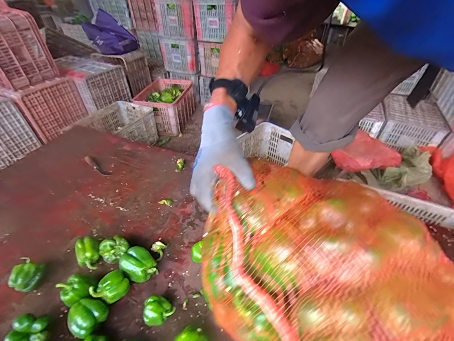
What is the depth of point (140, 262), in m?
0.586
